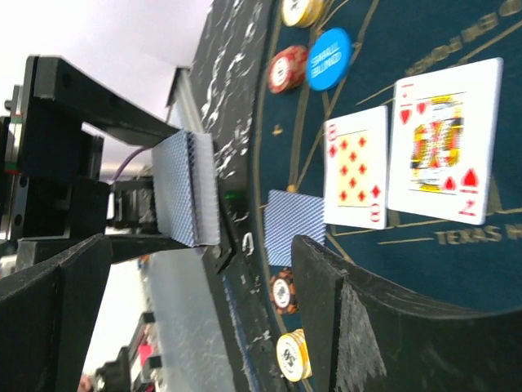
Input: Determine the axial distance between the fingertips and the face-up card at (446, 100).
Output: 0.092 meters
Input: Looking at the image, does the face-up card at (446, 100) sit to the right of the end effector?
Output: yes
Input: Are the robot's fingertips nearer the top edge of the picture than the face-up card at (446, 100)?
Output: no
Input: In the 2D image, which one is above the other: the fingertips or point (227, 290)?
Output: the fingertips
